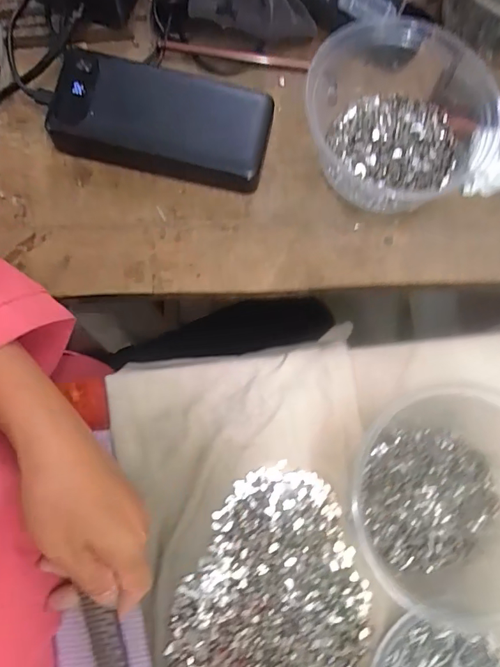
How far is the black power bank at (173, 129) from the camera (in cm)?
33.8
